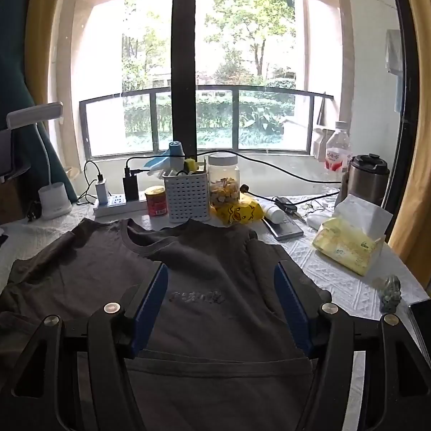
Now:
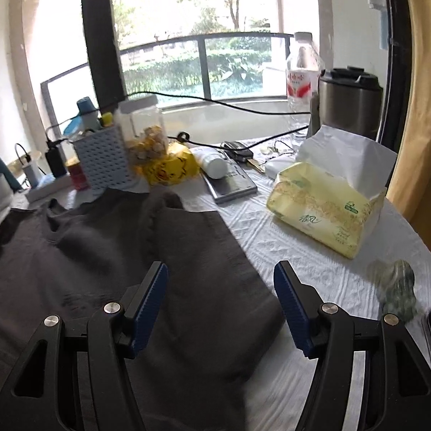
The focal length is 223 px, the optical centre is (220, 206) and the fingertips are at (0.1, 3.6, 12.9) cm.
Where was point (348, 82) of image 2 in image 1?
[368, 168]
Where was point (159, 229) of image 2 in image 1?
[251, 253]
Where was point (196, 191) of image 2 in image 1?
[261, 231]
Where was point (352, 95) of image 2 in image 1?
[370, 177]
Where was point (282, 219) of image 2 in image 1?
[322, 252]
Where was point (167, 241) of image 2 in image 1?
[259, 262]
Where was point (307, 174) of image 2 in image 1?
[339, 225]
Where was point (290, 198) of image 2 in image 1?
[328, 239]
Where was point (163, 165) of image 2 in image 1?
[238, 209]
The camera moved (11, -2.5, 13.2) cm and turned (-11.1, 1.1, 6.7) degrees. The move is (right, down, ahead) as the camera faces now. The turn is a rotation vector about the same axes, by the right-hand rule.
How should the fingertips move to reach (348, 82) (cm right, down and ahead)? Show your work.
Match in image 1: (368, 168)
Lens distortion: too large to triangulate
Depth ≈ 19.0 cm
Right of the camera ≈ 14.3 cm
Down from the camera ≈ -13.9 cm
Offset = (right, down, depth) − fingertips = (14.3, -13.9, 19.0) − (0.1, 3.6, 12.9) = (14.2, -17.5, 6.1) cm
If I closed now, would that point be between the fingertips? no
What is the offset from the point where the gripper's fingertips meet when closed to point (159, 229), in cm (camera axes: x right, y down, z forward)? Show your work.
Match in image 1: (251, 253)
Lens distortion: small
With the camera's turn undone = (251, 253) rotated by (11.1, -1.1, -6.7) degrees = (249, 206)
Parallax in x = 249 − 159 = 90 px
Pixels from centre = 249 − 220 = 29 px
Depth = (focal length × move right − pixels from centre × move ahead) / parallax = (223 × 11 − 29 × 13.2) / 90 = (2453 − 382.8) / 90 = 2070.2 / 90 = 23.0 cm
Right of the camera ≈ -6.5 cm
Down from the camera ≈ 2.4 cm
Offset = (right, down, depth) − fingertips = (-6.5, 2.4, 23.0) − (0.1, 3.6, 12.9) = (-6.6, -1.2, 10.1) cm
If I closed now, would that point be between the fingertips? no
